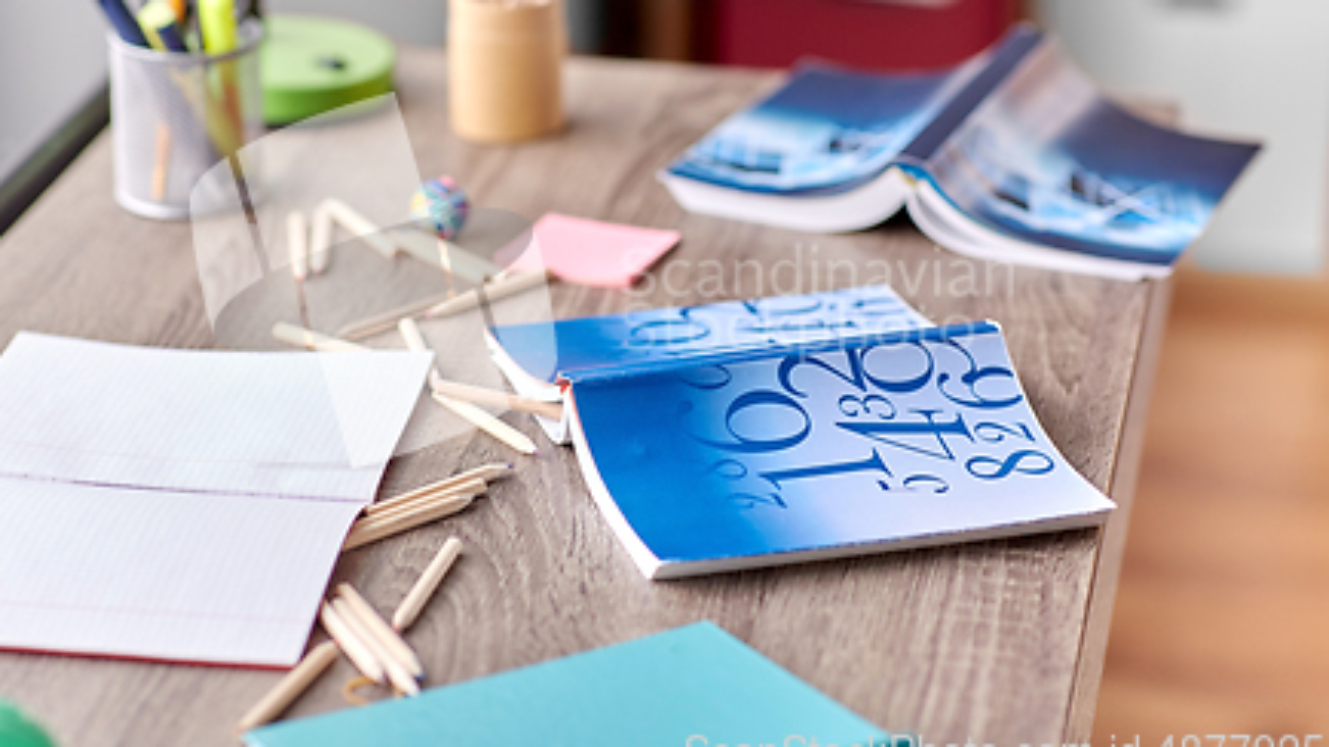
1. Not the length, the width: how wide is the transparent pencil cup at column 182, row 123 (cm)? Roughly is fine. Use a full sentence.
The transparent pencil cup at column 182, row 123 is roughly 8 centimetres across.
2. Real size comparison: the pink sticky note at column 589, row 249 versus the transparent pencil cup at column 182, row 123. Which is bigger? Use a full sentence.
Physically, out of the transparent pencil cup at column 182, row 123 and the pink sticky note at column 589, row 249, the larger is the transparent pencil cup.
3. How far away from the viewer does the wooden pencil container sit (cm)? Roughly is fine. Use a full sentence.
The wooden pencil container is at a depth of 137 centimetres.
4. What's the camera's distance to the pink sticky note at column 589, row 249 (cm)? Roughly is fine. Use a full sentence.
The pink sticky note at column 589, row 249 appears at a camera distance of 126 centimetres.
